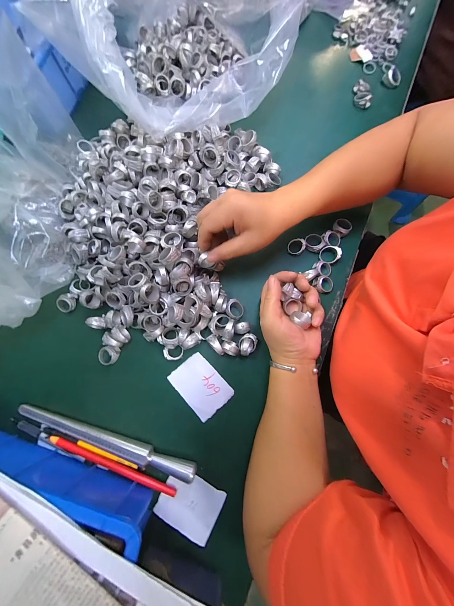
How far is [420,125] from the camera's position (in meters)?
0.248

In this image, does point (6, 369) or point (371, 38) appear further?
point (371, 38)

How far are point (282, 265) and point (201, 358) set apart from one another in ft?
0.601

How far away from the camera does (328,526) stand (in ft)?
0.590

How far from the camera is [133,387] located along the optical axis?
1.005 ft

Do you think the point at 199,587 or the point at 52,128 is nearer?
the point at 199,587

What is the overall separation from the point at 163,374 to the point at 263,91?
1.501 ft

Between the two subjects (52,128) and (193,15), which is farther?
(193,15)

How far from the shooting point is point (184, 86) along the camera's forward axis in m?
0.368

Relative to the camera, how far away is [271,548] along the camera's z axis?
0.653 feet

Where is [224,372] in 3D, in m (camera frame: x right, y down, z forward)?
(-0.003, 0.095, 0.311)

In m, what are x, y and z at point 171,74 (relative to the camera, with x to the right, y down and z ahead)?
(-0.090, -0.374, 0.372)

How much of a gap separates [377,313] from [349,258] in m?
0.129

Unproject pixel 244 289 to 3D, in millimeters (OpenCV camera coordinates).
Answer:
(26, -20, 340)

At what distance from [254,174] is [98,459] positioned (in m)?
0.440

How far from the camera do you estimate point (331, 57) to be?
42.2 centimetres

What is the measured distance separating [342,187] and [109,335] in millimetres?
352

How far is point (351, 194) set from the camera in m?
0.287

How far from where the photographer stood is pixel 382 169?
270 millimetres

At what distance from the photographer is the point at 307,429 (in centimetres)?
25.2

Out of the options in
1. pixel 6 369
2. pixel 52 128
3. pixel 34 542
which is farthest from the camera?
pixel 52 128

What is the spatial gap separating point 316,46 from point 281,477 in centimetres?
70.1

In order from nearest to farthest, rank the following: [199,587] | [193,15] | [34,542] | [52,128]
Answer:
[34,542] < [199,587] < [52,128] < [193,15]
